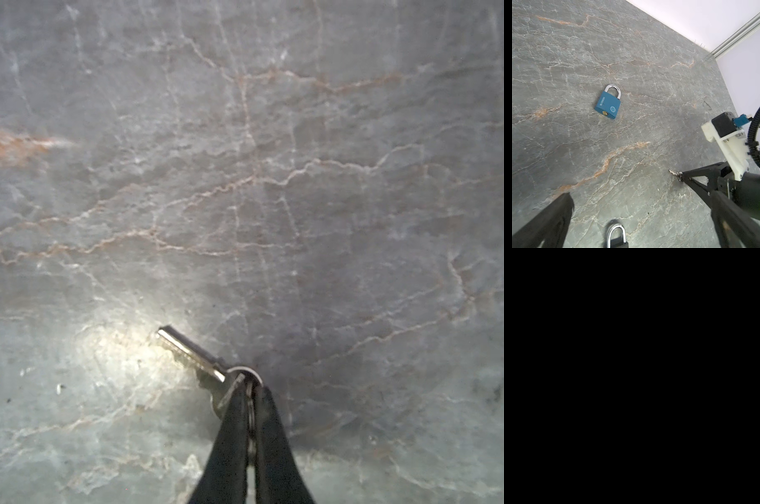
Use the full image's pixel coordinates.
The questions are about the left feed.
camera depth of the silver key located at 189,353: 0.10 meters
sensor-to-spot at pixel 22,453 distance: 0.11 meters
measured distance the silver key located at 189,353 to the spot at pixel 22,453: 0.08 meters
